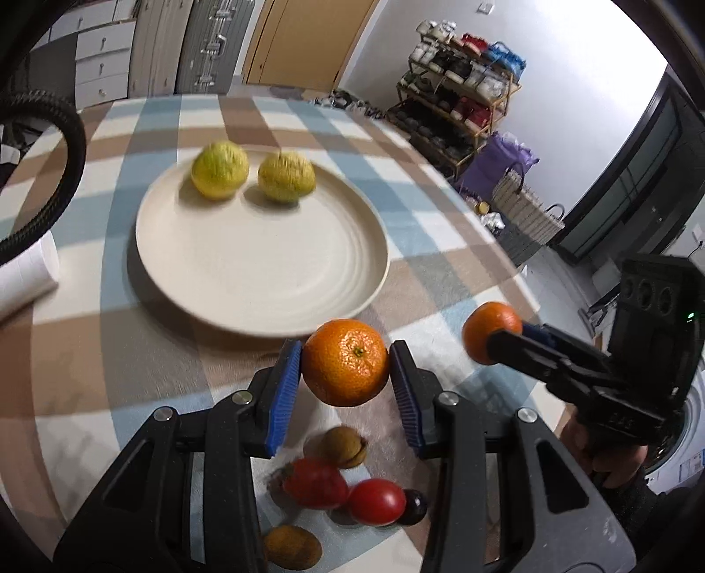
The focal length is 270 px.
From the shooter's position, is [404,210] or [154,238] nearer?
[154,238]

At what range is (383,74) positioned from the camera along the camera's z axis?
2.04 m

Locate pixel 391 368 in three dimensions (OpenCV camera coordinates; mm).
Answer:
(20, 39, 110)

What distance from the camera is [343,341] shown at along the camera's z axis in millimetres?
112

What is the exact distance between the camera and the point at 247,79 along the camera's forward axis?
74.71 inches

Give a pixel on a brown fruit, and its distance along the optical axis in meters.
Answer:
[343, 447], 0.122 meters

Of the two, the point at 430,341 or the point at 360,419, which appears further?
the point at 430,341

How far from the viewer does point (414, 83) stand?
5.048 feet

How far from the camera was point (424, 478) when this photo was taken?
13.6 centimetres

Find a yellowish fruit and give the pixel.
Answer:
(291, 549)

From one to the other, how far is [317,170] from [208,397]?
8.73 inches

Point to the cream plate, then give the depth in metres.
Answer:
(264, 265), 0.191 metres

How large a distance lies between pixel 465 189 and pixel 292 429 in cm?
109.0

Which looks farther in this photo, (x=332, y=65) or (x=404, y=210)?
(x=332, y=65)

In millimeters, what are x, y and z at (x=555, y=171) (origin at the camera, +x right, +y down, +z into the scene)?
(1323, -662, 1225)

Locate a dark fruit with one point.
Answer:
[415,507]

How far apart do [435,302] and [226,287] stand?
0.18 metres

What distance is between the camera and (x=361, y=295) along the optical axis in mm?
196

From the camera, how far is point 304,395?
152 millimetres

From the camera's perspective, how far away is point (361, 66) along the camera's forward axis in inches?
87.62

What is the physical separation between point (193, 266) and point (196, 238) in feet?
0.09
